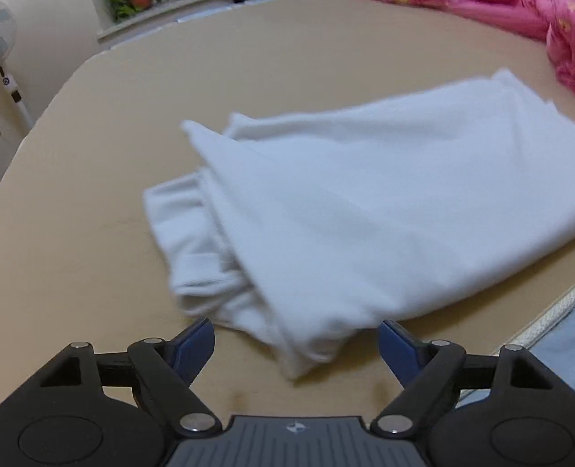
Work out how far the spot at pixel x=539, y=34 is from the spot at pixel x=528, y=139. (Unit: inches) A rough figure will do. ~33 inches.
Camera-to-spot at pixel x=528, y=139 range (inches)? A rough figure will do. ~11 inches.
The spot at pixel x=187, y=105 and the spot at pixel x=335, y=50: which of them is farther from the lens? The spot at pixel x=335, y=50.
